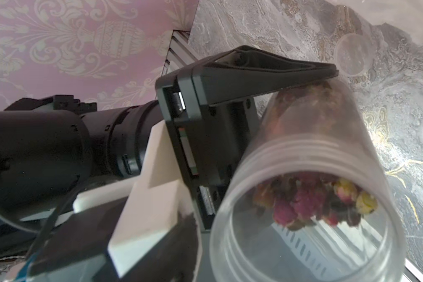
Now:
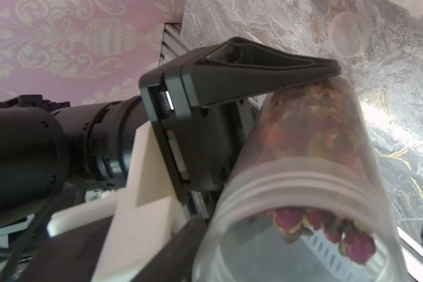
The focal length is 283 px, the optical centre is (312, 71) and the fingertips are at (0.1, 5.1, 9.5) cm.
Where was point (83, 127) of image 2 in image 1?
[105, 129]
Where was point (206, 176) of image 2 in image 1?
[213, 172]
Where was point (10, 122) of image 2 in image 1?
[46, 124]
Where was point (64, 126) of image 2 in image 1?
[90, 129]
